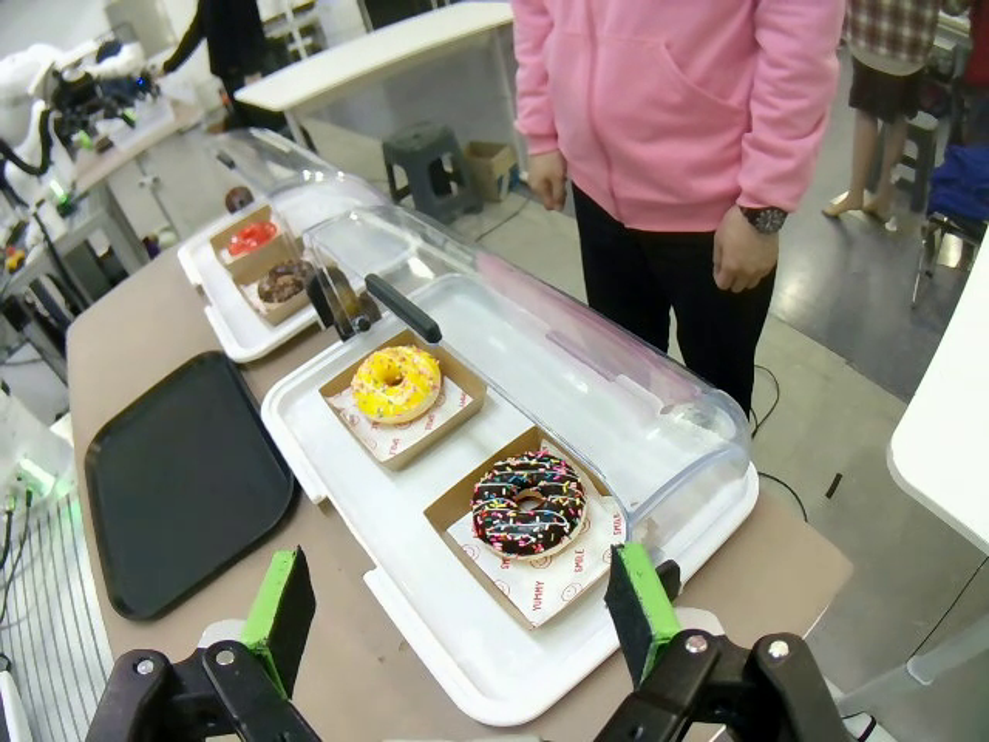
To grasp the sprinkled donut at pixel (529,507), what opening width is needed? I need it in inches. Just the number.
4
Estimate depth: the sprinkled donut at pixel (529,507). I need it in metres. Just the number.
0.44
